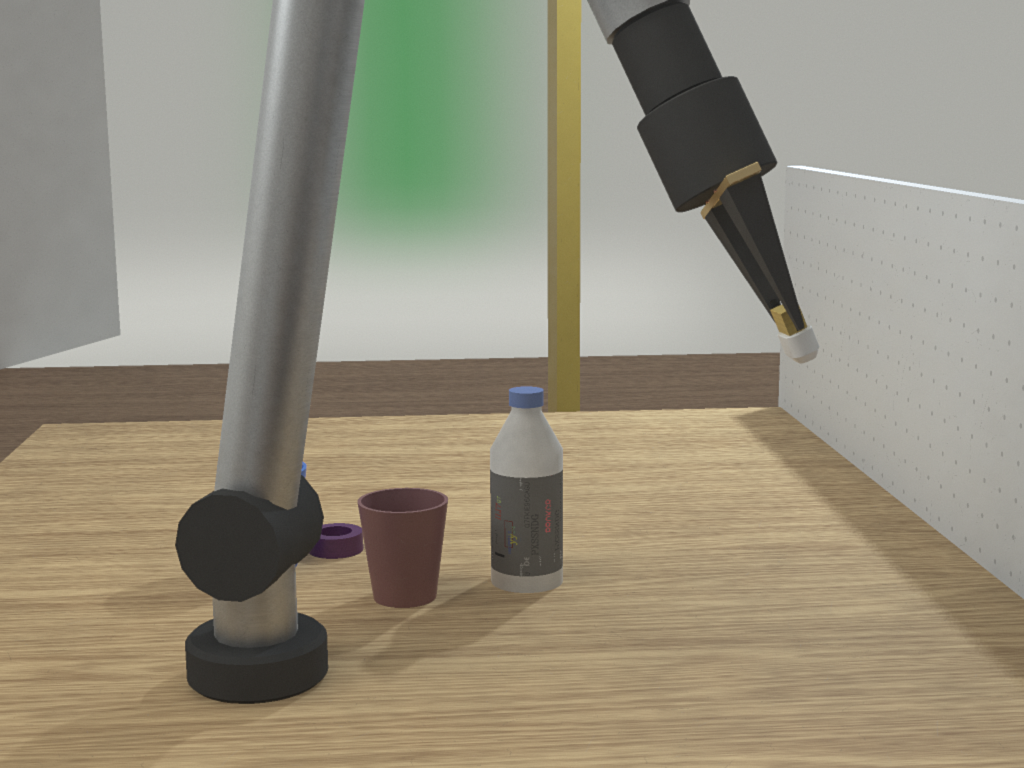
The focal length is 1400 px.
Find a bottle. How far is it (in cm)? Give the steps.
Position in the image: (526, 498)
Edge pixels: (526, 387), (526, 592)
Size in pixels = 592 - 387 = 205 px
Real size ≈ 17.8 cm
Distance = focal length × real size / size in pixels = 1400 × 17.8 / 205 = 121.6 cm
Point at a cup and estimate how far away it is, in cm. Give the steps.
Position in the image: (403, 544)
Edge pixels: (402, 488), (402, 607)
Size in pixels = 607 - 488 = 119 px
Real size ≈ 10.7 cm
Distance = focal length × real size / size in pixels = 1400 × 10.7 / 119 = 125.9 cm
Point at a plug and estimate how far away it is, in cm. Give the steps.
Position in the image: (795, 339)
Edge pixels: (787, 313), (806, 361)
Size in pixels = √((806 - 787)² + (361 - 313)²) = 52 px
Real size ≈ 3.3 cm
Distance = focal length × real size / size in pixels = 1400 × 3.3 / 52 = 88.8 cm
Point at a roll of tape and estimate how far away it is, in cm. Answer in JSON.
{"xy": [338, 541], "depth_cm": 130.3}
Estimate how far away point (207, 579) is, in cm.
98.3
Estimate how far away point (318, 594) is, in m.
1.211
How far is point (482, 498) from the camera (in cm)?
150.2
